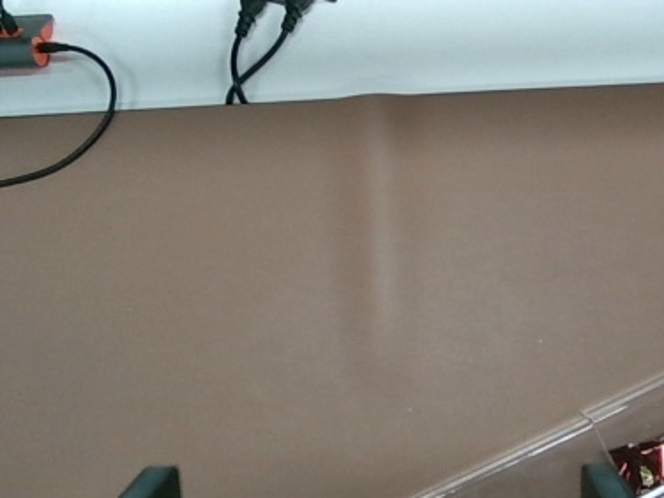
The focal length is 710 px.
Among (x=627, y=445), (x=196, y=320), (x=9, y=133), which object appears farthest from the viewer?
(x=9, y=133)

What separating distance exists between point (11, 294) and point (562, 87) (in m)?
0.54

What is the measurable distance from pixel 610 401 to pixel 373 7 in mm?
419

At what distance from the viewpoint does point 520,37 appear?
0.65 metres

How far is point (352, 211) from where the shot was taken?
2.080 feet

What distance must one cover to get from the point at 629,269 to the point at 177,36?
0.47 metres

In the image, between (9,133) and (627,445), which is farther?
(9,133)

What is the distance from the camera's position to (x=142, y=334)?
0.63m

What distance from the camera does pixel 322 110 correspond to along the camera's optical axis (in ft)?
2.23

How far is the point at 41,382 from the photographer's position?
0.63 metres

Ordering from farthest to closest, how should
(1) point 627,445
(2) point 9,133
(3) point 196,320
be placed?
(2) point 9,133
(3) point 196,320
(1) point 627,445

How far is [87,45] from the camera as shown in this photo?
701 millimetres

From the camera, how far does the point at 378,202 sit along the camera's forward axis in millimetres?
633

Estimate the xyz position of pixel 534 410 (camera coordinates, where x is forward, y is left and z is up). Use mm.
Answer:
(561, -165, -133)

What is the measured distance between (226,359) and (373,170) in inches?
8.27

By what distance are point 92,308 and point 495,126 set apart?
39.4 cm

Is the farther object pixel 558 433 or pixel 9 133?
pixel 9 133

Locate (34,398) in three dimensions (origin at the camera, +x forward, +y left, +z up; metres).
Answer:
(0.627, 0.242, -0.123)

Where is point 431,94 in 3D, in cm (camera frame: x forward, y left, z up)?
(67.3, -9.7, 15.1)

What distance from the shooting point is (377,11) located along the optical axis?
66.5cm

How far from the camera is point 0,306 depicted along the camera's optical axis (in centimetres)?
65.5

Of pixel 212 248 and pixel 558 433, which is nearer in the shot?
pixel 558 433

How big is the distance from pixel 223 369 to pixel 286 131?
0.23 m
